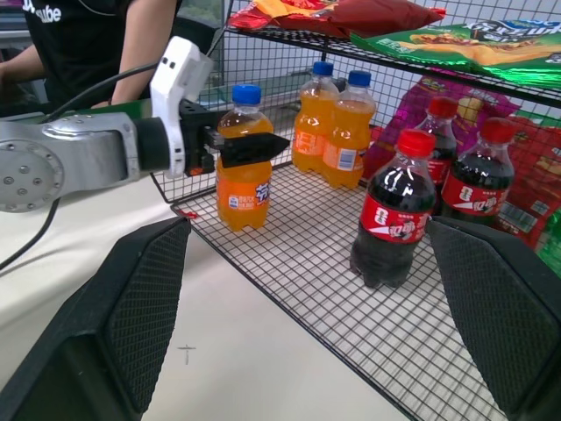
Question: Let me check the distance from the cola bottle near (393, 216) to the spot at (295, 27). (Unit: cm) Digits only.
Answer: 18.3

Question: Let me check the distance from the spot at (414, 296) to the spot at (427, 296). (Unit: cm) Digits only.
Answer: 1.4

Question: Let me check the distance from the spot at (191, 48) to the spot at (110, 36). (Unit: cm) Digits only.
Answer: 71.5

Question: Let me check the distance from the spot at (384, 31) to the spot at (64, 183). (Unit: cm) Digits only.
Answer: 30.8

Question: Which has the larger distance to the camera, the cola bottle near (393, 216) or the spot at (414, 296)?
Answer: spot at (414, 296)

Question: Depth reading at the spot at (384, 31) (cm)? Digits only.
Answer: 32.5

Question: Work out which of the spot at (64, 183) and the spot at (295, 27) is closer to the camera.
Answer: spot at (64, 183)

